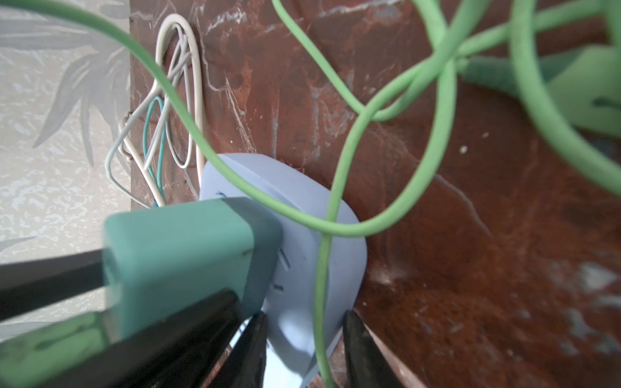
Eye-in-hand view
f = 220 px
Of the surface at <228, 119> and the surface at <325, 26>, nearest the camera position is the surface at <325, 26>.
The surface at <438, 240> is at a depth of 7.7 centimeters.
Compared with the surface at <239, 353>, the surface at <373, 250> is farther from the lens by 2.5 centimeters.
